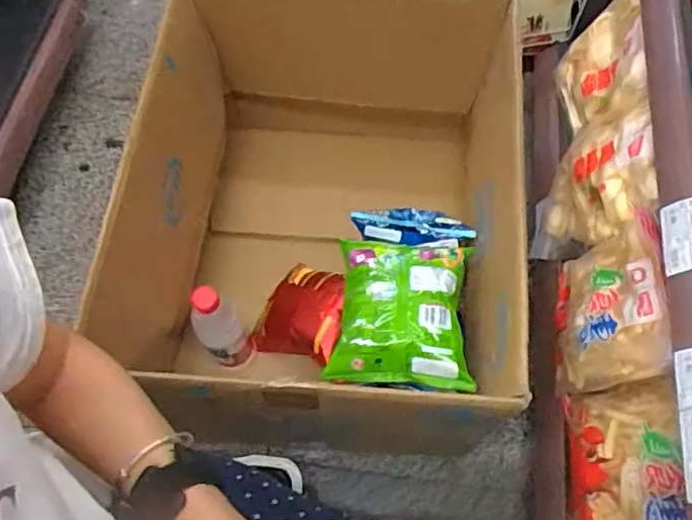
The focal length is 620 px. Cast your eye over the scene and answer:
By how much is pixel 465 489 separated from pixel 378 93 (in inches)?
24.97

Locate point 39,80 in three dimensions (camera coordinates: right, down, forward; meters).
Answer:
(-0.588, -0.345, 1.218)

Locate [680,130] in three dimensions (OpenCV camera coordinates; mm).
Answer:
(369, -143, 676)

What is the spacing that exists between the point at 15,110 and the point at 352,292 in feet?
2.801

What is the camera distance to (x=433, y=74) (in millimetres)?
987

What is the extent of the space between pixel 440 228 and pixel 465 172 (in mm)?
288

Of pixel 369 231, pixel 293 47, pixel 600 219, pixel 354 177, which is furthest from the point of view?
pixel 354 177

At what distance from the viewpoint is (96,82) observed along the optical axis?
1.245 m

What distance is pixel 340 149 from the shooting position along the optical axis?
1.154m

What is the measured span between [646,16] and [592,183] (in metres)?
0.223

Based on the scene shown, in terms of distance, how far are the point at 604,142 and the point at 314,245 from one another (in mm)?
478

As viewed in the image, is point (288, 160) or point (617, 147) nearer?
point (617, 147)

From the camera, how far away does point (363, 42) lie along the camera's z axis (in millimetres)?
951

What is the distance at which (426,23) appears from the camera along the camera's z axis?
897 millimetres

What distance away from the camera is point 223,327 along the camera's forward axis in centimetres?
81.1

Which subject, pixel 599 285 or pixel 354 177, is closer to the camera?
pixel 599 285

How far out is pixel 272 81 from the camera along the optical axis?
1.040 meters

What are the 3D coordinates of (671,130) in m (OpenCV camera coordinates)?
(0.366, -0.146, 0.689)

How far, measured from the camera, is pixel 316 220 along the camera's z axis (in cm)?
117.3

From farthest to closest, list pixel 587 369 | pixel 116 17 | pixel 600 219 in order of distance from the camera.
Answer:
pixel 116 17, pixel 600 219, pixel 587 369

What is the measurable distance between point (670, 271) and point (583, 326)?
0.434ft

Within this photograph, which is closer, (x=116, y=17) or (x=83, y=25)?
(x=83, y=25)

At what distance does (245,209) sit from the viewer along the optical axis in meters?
1.170
